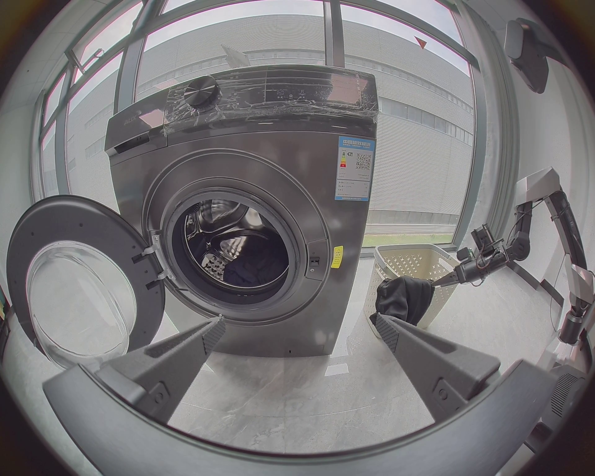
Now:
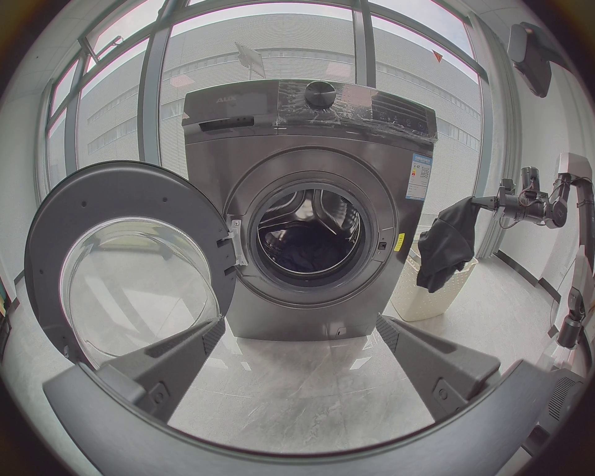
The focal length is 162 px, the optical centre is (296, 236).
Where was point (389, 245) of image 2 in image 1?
[323, 260]
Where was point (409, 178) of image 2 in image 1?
[337, 172]
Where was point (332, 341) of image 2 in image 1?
[287, 358]
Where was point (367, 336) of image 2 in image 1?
[329, 355]
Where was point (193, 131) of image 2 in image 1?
[112, 153]
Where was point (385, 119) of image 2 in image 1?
[284, 97]
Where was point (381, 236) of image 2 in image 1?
[310, 250]
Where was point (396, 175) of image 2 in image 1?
[315, 169]
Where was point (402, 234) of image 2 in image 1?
[339, 247]
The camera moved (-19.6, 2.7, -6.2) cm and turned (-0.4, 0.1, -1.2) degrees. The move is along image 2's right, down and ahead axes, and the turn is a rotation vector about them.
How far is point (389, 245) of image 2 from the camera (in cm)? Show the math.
Same point in image 1: (323, 260)
Lens distortion: too large to triangulate
Estimated depth ≈ 40.9 cm
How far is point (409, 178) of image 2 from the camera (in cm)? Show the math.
Same point in image 1: (337, 172)
Lens distortion: too large to triangulate
Estimated depth ≈ 32.6 cm
